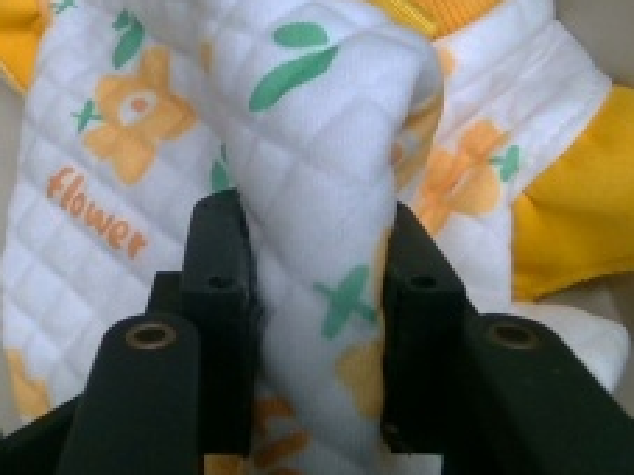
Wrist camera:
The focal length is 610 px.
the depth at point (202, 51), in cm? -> 9 cm
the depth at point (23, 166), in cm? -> 13 cm
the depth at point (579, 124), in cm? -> 13 cm
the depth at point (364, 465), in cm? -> 8 cm
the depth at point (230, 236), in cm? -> 8 cm
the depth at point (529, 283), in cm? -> 15 cm
